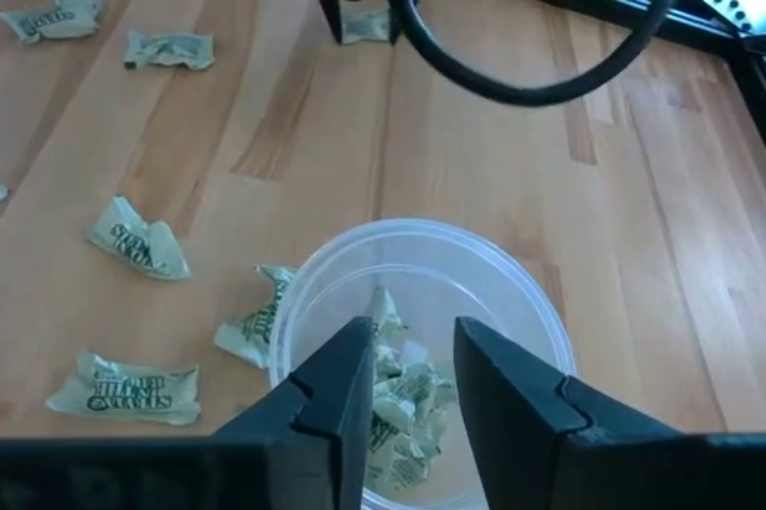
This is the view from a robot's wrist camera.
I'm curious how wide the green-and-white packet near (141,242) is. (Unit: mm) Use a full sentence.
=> The width of the green-and-white packet near (141,242) is 25 mm.
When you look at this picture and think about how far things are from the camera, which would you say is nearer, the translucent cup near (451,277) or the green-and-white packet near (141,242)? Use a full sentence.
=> Between the translucent cup near (451,277) and the green-and-white packet near (141,242), the one closer to the camera is the translucent cup.
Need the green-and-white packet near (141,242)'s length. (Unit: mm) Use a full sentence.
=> The object referred to as the green-and-white packet near (141,242) is roughly 51 mm long.
